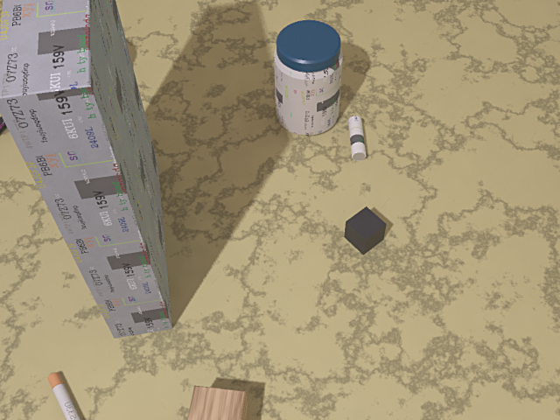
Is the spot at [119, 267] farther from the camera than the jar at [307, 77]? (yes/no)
no
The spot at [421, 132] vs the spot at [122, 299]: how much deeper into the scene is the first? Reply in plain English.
Roughly 18.2 cm.
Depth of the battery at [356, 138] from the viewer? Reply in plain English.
It's 70.7 cm away.
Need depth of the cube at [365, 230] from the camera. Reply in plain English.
That's 62.7 cm.
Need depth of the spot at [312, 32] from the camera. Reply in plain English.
Depth: 66.6 cm.
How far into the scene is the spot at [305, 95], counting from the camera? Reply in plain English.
Roughly 67.5 cm.
